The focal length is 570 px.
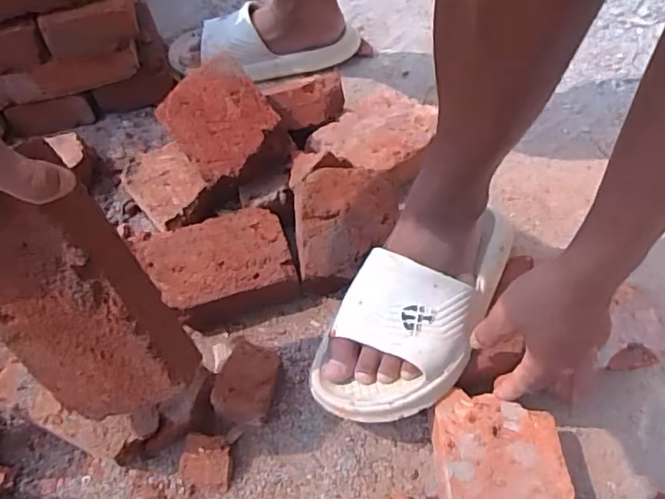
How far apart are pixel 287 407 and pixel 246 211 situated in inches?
8.52

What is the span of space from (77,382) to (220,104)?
0.325 meters

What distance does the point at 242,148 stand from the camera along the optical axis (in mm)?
606

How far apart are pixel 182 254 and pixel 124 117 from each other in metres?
0.280

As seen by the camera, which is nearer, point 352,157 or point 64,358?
point 64,358

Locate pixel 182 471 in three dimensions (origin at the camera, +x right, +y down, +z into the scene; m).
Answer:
(-0.136, 0.202, 0.500)

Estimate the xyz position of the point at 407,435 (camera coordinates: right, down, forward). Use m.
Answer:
(0.071, 0.176, 0.520)

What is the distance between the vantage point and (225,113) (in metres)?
0.611

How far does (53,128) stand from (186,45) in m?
0.215

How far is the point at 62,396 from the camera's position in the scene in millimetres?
431

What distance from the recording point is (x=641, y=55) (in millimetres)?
819

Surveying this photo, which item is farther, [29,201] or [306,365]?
[306,365]

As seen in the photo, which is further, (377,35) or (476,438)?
(377,35)

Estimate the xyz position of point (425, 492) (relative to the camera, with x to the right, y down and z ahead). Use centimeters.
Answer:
(8.3, 21.7, 48.9)

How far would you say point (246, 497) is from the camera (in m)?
0.490

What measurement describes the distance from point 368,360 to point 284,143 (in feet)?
0.895

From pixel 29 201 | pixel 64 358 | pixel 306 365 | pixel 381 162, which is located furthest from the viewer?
pixel 381 162

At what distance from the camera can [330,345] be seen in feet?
1.633

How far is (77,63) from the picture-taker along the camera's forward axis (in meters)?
0.704

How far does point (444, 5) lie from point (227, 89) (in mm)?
297

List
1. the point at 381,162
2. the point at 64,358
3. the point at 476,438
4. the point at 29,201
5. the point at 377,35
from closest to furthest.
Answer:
the point at 29,201
the point at 64,358
the point at 476,438
the point at 381,162
the point at 377,35

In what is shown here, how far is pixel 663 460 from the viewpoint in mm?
496

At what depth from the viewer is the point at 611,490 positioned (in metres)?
0.485
